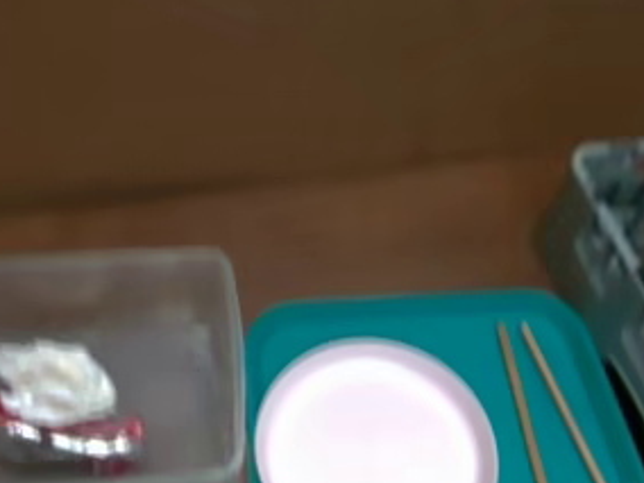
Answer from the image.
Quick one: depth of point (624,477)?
23.3 in
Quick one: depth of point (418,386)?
24.4 in
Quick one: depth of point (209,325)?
24.8 in
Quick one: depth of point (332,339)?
25.7 in
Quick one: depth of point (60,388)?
22.0 in
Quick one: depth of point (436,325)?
26.4 in
